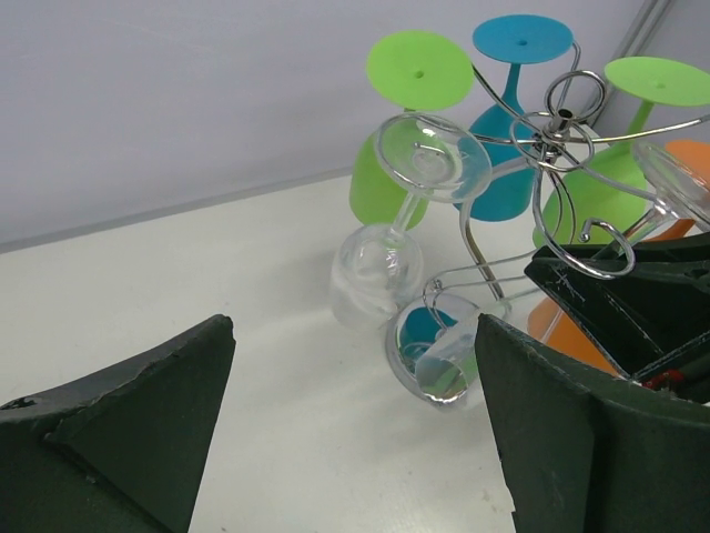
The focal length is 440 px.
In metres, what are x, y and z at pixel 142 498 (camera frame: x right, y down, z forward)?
(-0.043, 0.046, 0.087)

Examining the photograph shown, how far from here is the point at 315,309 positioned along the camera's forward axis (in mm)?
570

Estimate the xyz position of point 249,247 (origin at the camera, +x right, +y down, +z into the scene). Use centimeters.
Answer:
(-15.2, -3.4, 62.2)

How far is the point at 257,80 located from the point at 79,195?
0.297m

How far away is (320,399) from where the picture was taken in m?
0.501

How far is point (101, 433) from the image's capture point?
7.3 centimetres

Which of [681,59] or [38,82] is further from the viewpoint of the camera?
[681,59]

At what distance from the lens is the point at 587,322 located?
24.5cm

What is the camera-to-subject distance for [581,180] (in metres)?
0.363

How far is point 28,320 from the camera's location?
1.754ft

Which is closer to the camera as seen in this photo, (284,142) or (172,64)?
(172,64)

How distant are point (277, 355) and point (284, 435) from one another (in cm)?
9.5

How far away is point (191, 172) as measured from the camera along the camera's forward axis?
0.642 meters

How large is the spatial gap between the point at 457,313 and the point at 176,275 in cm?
37.6

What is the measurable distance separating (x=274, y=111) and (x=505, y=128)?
364mm

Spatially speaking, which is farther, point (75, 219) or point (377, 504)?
point (75, 219)

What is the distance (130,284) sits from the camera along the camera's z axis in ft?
1.881
